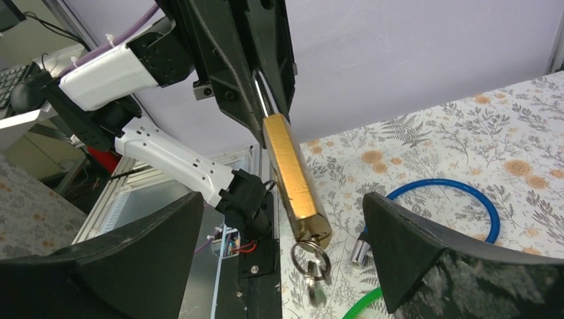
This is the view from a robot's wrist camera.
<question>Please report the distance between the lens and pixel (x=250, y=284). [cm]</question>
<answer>That's 51.9 cm.</answer>
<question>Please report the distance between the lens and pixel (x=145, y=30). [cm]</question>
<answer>That's 28.8 cm.</answer>
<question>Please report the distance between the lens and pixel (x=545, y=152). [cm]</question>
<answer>That's 52.5 cm.</answer>
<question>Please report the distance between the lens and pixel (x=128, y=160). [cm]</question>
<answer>That's 101.6 cm.</answer>
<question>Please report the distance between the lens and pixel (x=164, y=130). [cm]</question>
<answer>That's 79.5 cm.</answer>
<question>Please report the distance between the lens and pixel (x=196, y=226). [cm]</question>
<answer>That's 13.8 cm.</answer>
